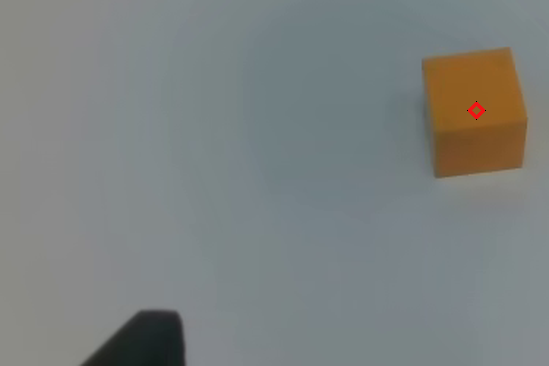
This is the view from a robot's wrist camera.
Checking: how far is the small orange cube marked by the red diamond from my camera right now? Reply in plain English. Looks like 0.353 meters.
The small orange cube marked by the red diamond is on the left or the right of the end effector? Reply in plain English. My answer: right.
